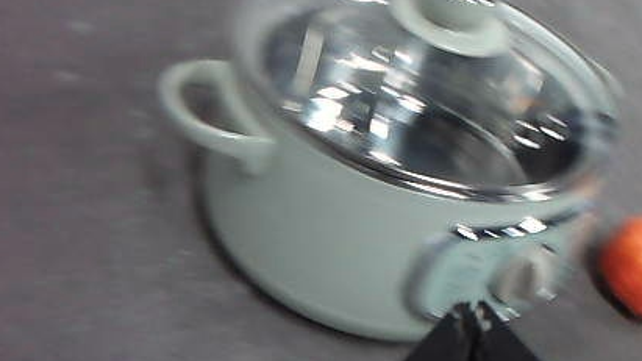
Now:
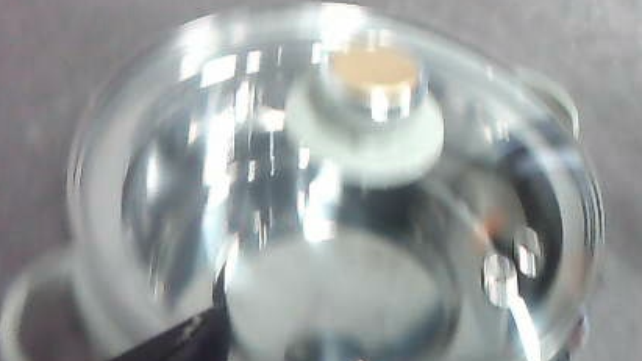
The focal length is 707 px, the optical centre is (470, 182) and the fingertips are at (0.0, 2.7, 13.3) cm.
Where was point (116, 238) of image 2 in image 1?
[256, 53]
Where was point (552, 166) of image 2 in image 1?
[584, 108]
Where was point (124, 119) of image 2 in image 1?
out of view
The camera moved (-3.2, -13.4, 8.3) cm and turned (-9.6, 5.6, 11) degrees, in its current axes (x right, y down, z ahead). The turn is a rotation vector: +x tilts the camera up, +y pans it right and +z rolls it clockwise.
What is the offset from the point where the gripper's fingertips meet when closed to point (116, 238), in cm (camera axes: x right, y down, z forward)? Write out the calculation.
Match in image 1: (256, 53)
Lens distortion: small
With the camera's turn undone = (256, 53) rotated by (9.6, -5.6, -11) degrees = (133, -27)
Parallax in y = -27 - 238 = -265 px
Pixels from centre = -27 - 182 = -209 px
Depth = (focal length * move down - pixels from centre * move ahead) / parallax = (707 * (-13.4) - (-209) * 8.3) / (-265) = (-9473.8 - (-1734.7)) / (-265) = -7739.1 / (-265) = 29.2 cm
Right of the camera = (x - centre x) * depth / focal length = (116 - 470) * 29.2 / 707 = -14.6 cm
Down from the camera = (y - centre y) * depth / focal length = (238 - 182) * 29.2 / 707 = 2.3 cm
From the fingertips = (right, down, depth) - fingertips = (-14.6, 2.3, 29.2) - (0.0, 2.7, 13.3) = (-14.6, -0.4, 15.9) cm
Between the fingers? no
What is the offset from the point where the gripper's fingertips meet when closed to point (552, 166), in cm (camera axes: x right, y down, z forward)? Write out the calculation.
Match in image 1: (584, 108)
Lens distortion: small
With the camera's turn undone = (584, 108) rotated by (9.6, -5.6, -11) degrees = (489, -28)
Parallax in y = -28 - 166 = -194 px
Pixels from centre = -28 - 182 = -210 px
Depth = (focal length * move down - pixels from centre * move ahead) / parallax = (707 * (-13.4) - (-210) * 8.3) / (-194) = (-9473.8 - (-1743)) / (-194) = -7730.8 / (-194) = 39.8 cm
Right of the camera = (x - centre x) * depth / focal length = (552 - 470) * 39.8 / 707 = 4.6 cm
Down from the camera = (y - centre y) * depth / focal length = (166 - 182) * 39.8 / 707 = -0.9 cm
From the fingertips = (right, down, depth) - fingertips = (4.6, -0.9, 39.8) - (0.0, 2.7, 13.3) = (4.6, -3.6, 26.5) cm
Between the fingers? no
